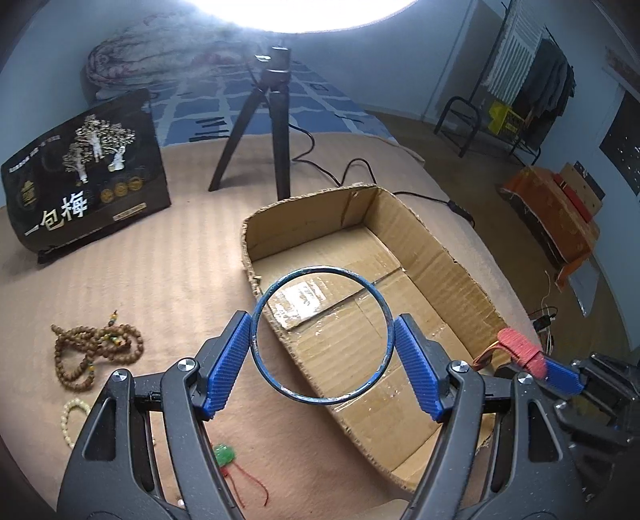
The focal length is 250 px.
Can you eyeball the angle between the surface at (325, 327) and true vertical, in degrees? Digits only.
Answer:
86
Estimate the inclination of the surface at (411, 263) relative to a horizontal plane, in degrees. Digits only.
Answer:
79
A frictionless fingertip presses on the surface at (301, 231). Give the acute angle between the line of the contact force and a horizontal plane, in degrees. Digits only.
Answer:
8
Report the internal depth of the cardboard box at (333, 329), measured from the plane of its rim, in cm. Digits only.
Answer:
5.7
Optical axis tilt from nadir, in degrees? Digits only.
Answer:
38
